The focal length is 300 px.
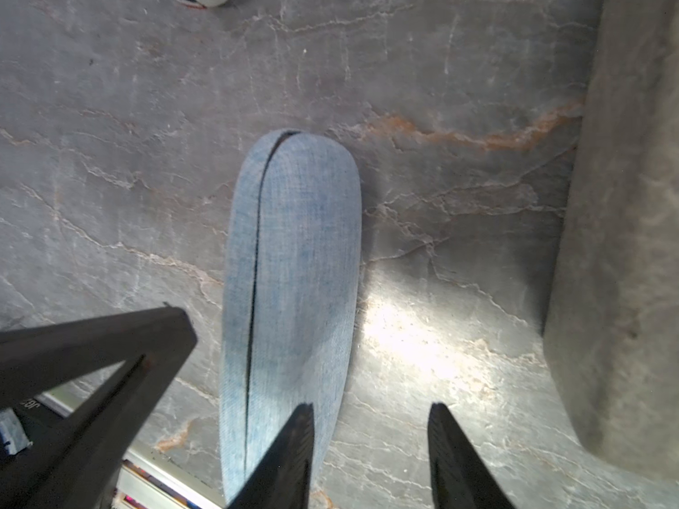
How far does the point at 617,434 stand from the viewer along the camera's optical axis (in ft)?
0.242

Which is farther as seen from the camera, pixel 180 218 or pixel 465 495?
pixel 180 218

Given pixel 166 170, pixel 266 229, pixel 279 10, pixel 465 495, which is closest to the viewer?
pixel 465 495

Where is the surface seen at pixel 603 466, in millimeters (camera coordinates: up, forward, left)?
(-96, 136, -129)

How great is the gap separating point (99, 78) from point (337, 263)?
6.67 inches

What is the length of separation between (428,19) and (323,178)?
0.082 m

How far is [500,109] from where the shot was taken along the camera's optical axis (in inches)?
4.87

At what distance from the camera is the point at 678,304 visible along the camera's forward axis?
2.56 inches

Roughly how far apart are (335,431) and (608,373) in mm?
140

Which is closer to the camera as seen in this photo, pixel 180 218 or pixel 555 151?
pixel 555 151

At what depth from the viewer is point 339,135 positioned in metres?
0.146

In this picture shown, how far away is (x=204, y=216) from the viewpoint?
0.175 m

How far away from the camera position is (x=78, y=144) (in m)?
0.191

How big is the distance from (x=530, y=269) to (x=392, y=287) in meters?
0.064

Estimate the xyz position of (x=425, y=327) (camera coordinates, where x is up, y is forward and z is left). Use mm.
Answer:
(-34, 150, -44)

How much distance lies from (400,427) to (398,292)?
7.1cm

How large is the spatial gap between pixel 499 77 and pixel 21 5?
26.0 centimetres

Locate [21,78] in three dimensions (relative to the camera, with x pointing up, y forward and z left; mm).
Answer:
(96, 195, 185)

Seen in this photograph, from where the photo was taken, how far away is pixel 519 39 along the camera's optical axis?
11.7cm

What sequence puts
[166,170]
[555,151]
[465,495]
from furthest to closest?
[166,170], [555,151], [465,495]

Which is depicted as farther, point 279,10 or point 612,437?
point 279,10

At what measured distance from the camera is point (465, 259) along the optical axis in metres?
0.138

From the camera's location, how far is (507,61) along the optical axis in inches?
4.73
